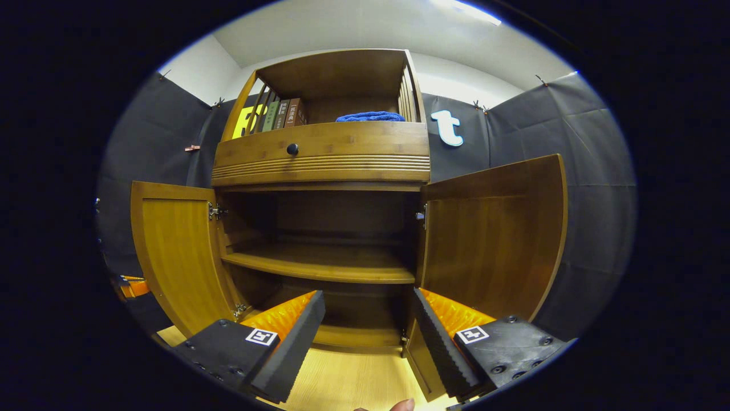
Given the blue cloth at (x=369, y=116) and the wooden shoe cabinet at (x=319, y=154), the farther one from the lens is the blue cloth.
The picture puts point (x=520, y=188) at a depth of 122mm.
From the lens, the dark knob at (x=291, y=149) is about 329mm away.
